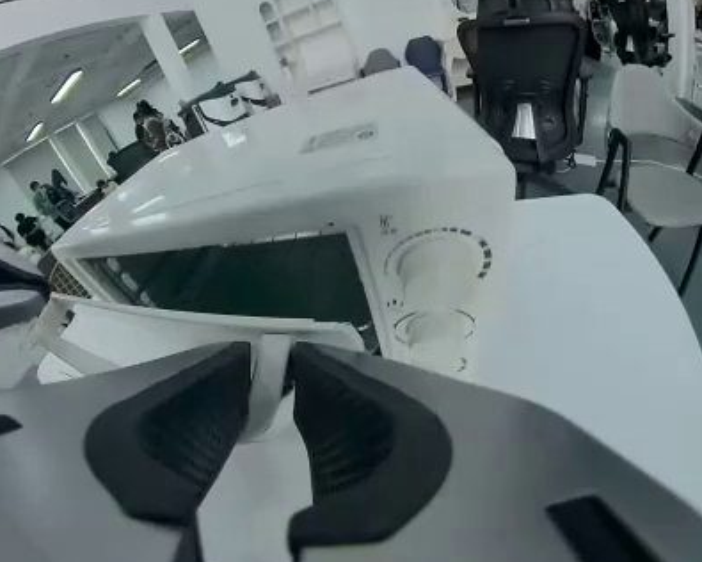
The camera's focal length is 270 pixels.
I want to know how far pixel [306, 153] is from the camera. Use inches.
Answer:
5.9 inches, roughly.
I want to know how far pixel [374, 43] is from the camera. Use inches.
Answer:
92.4 inches, roughly.
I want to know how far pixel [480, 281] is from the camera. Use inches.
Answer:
5.7 inches, roughly.
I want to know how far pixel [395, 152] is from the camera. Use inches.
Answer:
4.9 inches, roughly.
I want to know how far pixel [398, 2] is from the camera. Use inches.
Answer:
78.8 inches, roughly.
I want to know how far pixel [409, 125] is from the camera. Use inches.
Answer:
5.6 inches, roughly.
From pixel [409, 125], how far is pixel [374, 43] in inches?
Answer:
Approximately 132.7 inches.
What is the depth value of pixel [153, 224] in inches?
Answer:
The depth is 5.7 inches.
